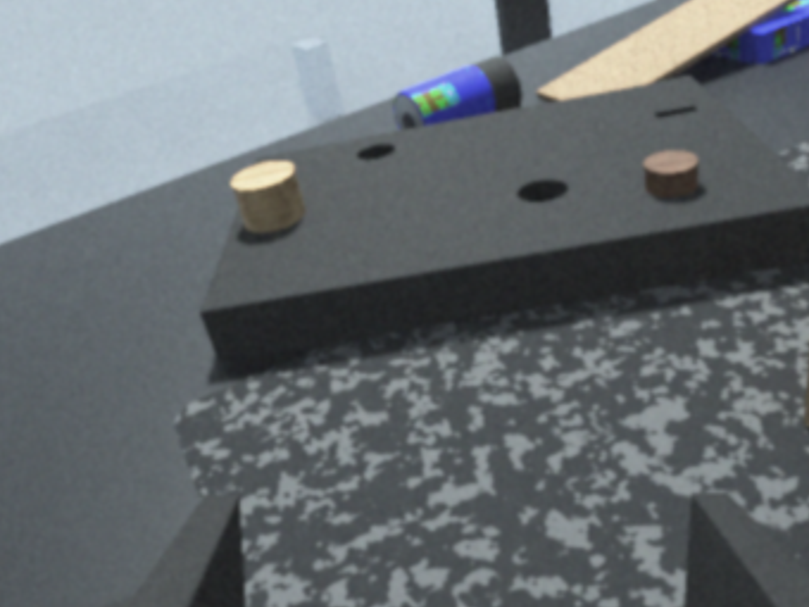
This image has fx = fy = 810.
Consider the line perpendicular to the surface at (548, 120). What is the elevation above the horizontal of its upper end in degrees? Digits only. 90
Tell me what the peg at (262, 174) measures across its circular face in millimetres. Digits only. 26
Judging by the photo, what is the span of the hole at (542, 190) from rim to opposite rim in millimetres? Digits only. 20
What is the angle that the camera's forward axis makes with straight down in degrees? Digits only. 58
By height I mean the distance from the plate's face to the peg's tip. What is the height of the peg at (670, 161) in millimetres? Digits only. 10
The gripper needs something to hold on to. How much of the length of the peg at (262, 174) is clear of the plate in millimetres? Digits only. 19
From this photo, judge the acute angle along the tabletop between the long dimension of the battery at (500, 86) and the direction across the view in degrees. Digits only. 31
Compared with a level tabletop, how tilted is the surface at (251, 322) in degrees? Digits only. 90
